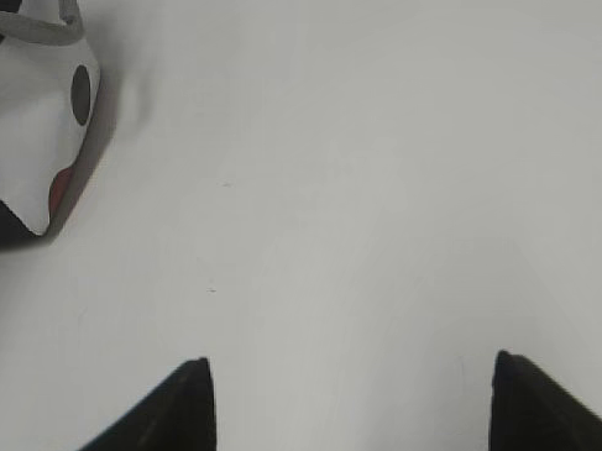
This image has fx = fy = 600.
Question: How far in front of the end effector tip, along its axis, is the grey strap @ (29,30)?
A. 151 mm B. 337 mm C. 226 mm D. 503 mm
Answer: B.

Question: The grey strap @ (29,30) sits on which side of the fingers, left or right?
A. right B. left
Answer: B.

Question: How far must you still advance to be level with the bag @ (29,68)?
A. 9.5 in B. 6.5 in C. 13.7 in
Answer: C.

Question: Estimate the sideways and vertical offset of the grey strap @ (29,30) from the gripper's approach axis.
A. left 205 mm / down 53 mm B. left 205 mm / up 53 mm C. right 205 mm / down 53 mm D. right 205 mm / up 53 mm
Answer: B.

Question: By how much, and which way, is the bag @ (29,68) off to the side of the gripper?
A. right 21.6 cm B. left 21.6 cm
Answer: B.

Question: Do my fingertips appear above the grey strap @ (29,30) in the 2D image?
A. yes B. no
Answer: B.

